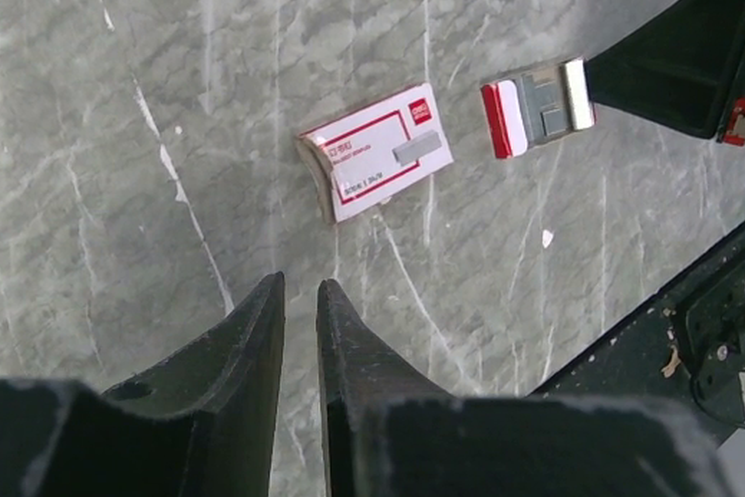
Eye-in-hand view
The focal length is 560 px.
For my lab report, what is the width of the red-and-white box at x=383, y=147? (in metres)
0.039 m
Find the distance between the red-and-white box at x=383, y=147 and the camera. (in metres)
0.240 m
